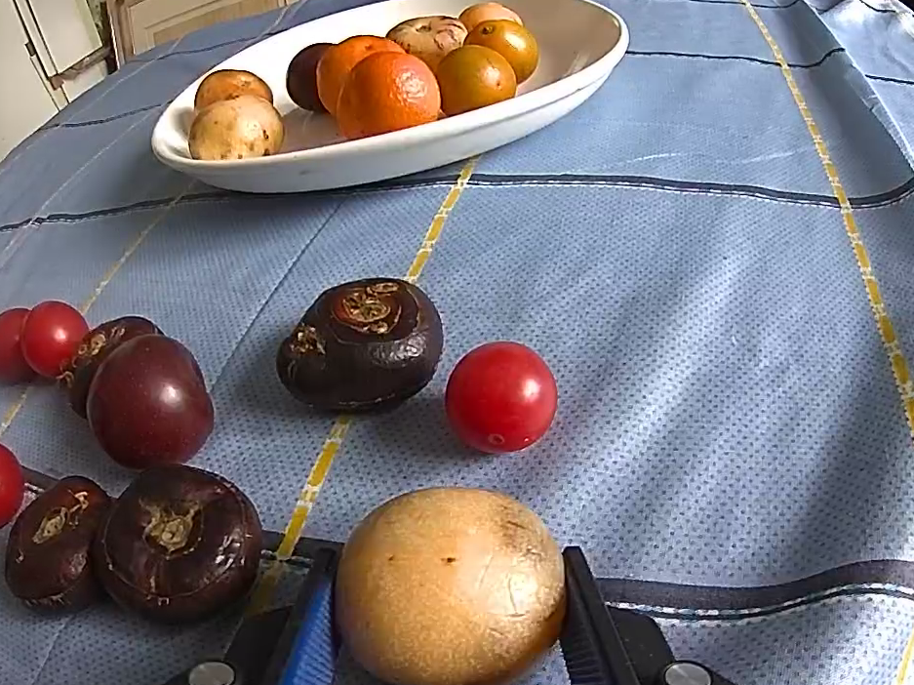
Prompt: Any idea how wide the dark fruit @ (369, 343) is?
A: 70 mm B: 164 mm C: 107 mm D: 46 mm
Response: D

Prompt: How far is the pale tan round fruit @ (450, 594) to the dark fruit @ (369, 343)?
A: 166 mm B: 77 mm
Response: B

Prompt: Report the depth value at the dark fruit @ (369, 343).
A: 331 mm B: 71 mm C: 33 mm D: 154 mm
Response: D

